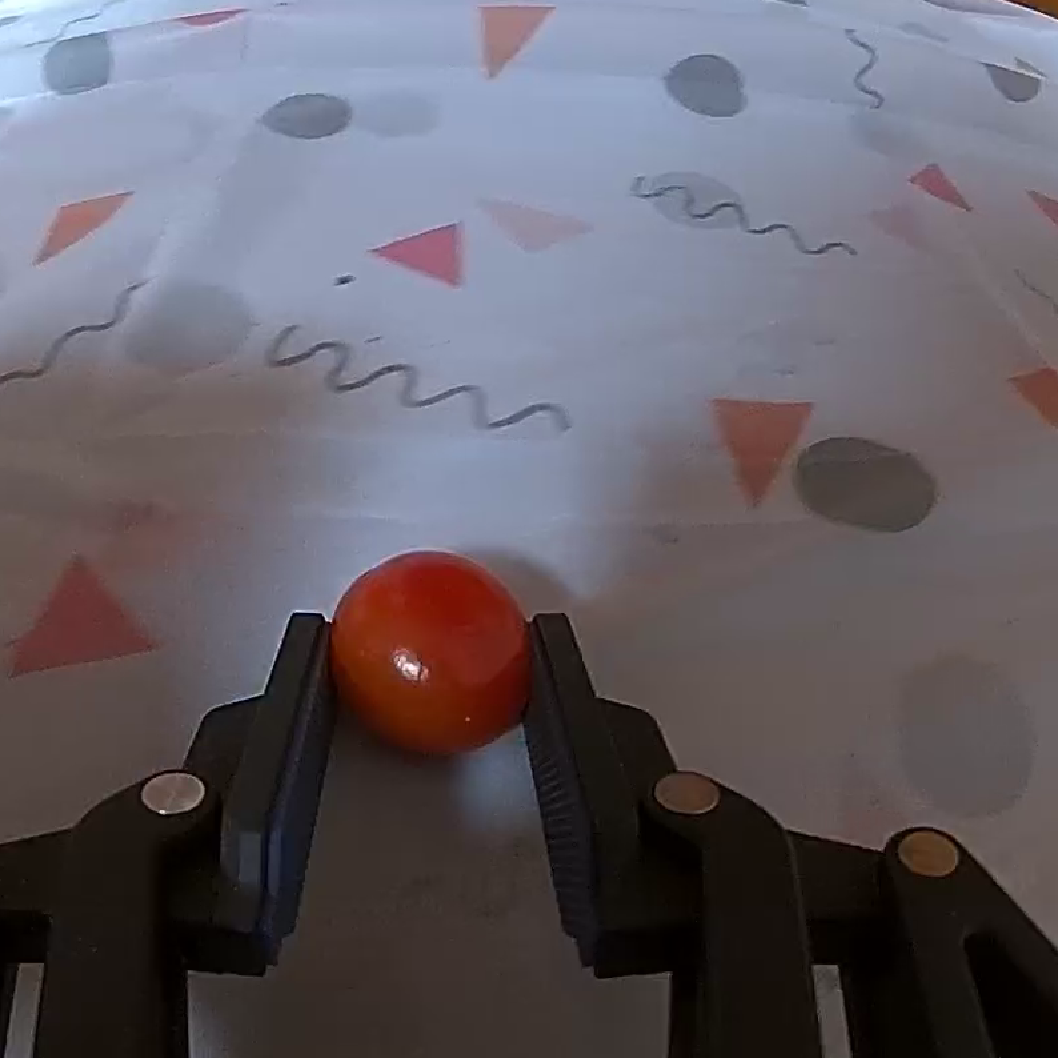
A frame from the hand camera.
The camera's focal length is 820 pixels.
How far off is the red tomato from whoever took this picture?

about 10.9cm

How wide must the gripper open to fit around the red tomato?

about 2.8cm

